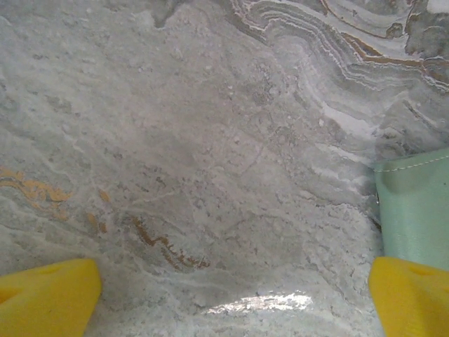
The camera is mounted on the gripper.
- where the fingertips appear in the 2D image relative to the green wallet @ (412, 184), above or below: below
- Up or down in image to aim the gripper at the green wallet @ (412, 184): up
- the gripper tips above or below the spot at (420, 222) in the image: below
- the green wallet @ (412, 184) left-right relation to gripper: right
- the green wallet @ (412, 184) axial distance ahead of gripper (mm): 28
